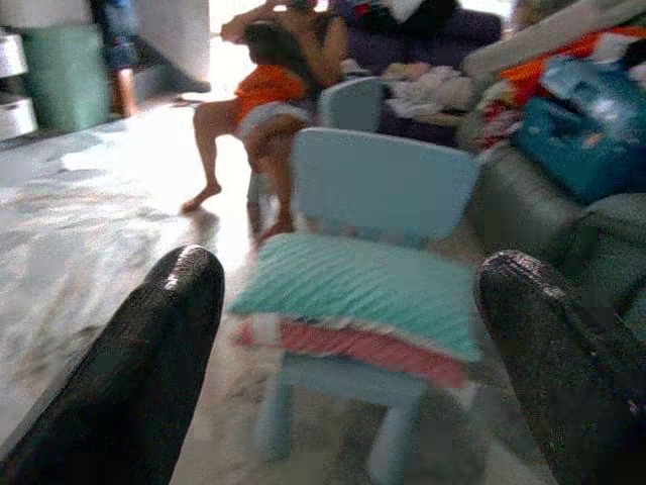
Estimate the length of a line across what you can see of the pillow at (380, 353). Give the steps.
True size ≈ 40.0 cm
Opposite edges: (242, 325), (463, 371)
Size in pixels = √((463 − 242)² + (371 − 325)²) = 226 px
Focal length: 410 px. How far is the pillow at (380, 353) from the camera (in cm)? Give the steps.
Depth = focal length × true size ÷ size in pixels = 410 × 40.0 ÷ 226 = 72.6 cm
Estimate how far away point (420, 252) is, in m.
0.850
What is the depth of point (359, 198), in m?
0.881
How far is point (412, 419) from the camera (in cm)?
80.9
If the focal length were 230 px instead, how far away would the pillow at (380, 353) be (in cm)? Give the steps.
Depth = focal length × true size ÷ size in pixels = 230 × 40.0 ÷ 226 = 40.7 cm
